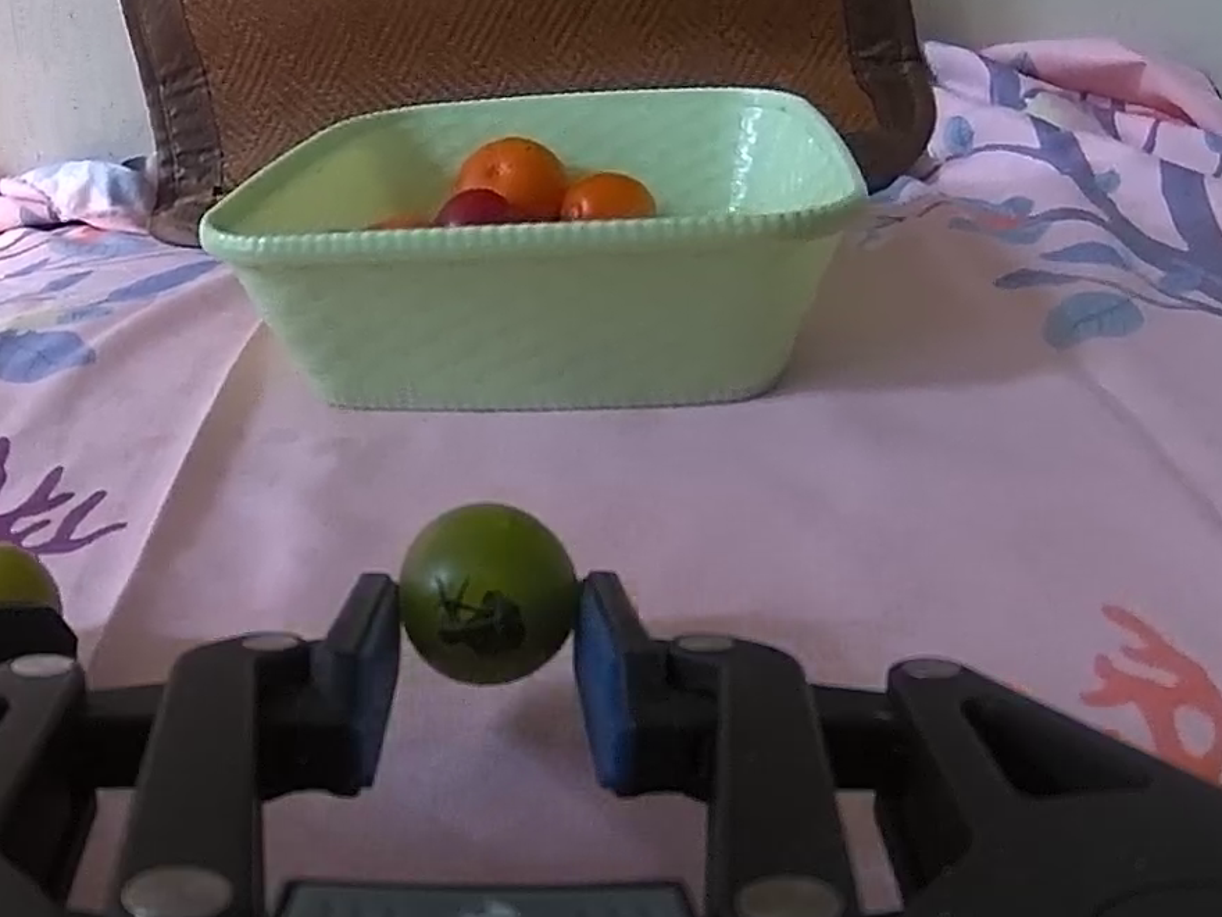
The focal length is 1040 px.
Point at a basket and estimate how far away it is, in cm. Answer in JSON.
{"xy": [547, 317], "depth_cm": 24.7}
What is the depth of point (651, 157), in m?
0.378
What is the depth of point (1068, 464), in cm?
21.3
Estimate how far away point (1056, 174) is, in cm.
38.8
